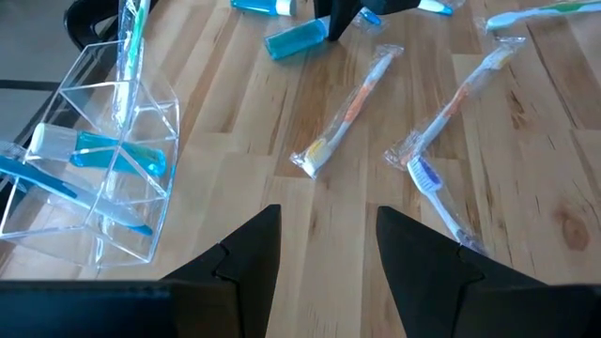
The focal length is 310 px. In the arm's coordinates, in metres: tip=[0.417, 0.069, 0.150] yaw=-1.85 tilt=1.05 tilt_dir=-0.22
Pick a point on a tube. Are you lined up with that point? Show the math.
Tube: pixel (99, 149)
Going straight down, the gripper lands at: (336, 319)
Gap right in the picture ≈ -0.170 m
Gap up in the picture ≈ 0.102 m
Picture right, in the arm's axes = (cos(yaw), sin(yaw)) = (cos(-1.85), sin(-1.85)) = (-0.276, -0.961)
Picture up, in the arm's axes = (-sin(yaw), cos(yaw)) = (0.961, -0.276)
Move = gap right * picture right + gap up * picture up = -0.170 * (-0.276, -0.961) + 0.102 * (0.961, -0.276) = (0.145, 0.135) m
New position = tip + move = (0.417, 0.069) + (0.145, 0.135) = (0.562, 0.204) m
Distance to move = sqrt(0.145^2 + 0.135^2) = 0.198 m
Lined up (within 0.02 m)? 0.198 >= 0.02, so no
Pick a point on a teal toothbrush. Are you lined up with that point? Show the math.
Teal toothbrush: pixel (136, 28)
Going straight down, the gripper lands at: (336, 319)
Gap right in the picture ≈ -0.152 m
Gap up in the picture ≈ 0.199 m
Picture right, in the arm's axes = (cos(yaw), sin(yaw)) = (cos(-1.85), sin(-1.85)) = (-0.276, -0.961)
Picture up, in the arm's axes = (-sin(yaw), cos(yaw)) = (0.961, -0.276)
Move = gap right * picture right + gap up * picture up = -0.152 * (-0.276, -0.961) + 0.199 * (0.961, -0.276) = (0.233, 0.091) m
New position = tip + move = (0.417, 0.069) + (0.233, 0.091) = (0.650, 0.160) m
Distance to move = sqrt(0.233^2 + 0.091^2) = 0.250 m
Lined up (within 0.02 m)? 0.250 >= 0.02, so no
